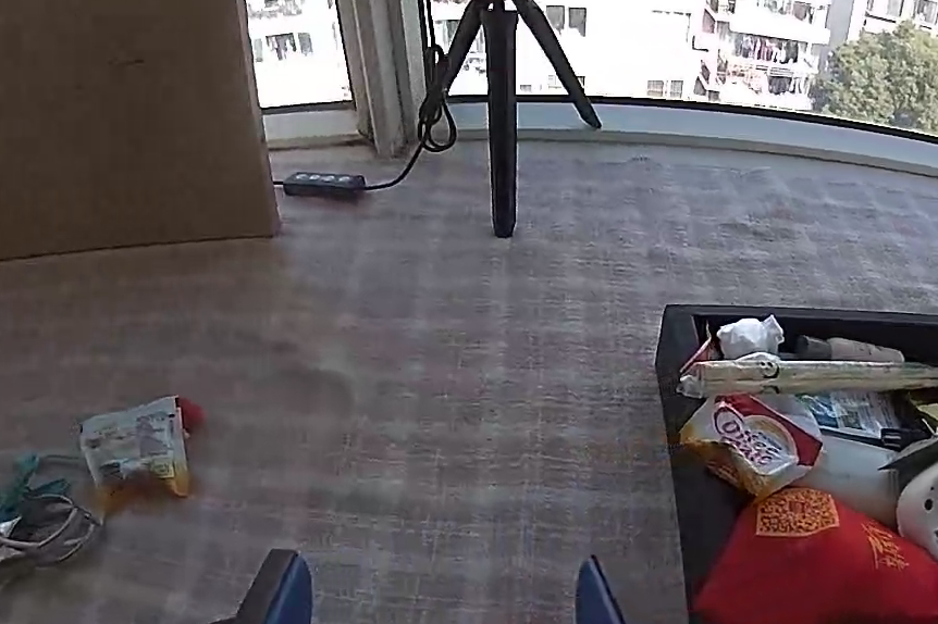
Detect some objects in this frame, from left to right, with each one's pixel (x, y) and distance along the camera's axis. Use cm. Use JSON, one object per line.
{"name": "snack packet", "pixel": [139, 450], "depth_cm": 33.6}
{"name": "snack packet", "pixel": [760, 445], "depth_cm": 26.5}

